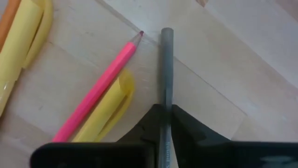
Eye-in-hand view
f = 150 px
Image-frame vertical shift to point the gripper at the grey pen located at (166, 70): up
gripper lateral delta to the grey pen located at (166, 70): 0.001 m to the right
